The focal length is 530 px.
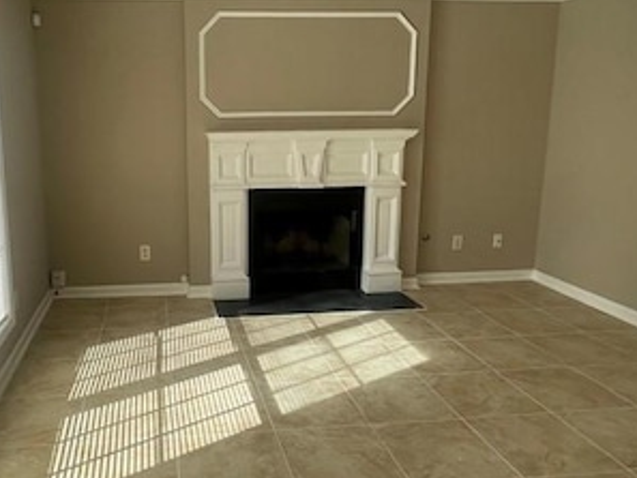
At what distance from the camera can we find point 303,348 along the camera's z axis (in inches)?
135

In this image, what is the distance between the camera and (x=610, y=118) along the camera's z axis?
14.1 feet

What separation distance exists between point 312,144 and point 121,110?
1501 mm

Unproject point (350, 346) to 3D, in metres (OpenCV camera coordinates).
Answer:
(0.15, 0.68, 3.51)

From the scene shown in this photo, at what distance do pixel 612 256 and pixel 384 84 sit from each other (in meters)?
2.04

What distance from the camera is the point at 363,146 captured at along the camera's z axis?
429cm

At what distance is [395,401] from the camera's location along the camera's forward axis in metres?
2.86

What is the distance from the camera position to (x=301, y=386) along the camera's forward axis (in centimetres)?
293

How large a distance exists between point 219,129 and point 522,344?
8.30 ft

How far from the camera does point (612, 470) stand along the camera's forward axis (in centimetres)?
250

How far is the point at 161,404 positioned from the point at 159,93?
7.80 ft

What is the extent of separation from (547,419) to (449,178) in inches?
91.9

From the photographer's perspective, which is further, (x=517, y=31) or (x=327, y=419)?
(x=517, y=31)

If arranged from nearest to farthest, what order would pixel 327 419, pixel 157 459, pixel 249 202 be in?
pixel 157 459 < pixel 327 419 < pixel 249 202

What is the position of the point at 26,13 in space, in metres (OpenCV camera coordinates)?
(-2.06, -1.60, 3.31)

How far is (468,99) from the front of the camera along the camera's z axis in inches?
182

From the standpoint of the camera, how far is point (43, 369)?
2.83m

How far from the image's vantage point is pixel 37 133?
11.5 ft

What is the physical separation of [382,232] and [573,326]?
1.42m

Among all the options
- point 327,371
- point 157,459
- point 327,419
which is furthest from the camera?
point 327,371

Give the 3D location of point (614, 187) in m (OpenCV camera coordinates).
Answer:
(2.01, -0.38, 4.30)

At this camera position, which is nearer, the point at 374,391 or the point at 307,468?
the point at 307,468

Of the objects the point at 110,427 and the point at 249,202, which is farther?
the point at 249,202
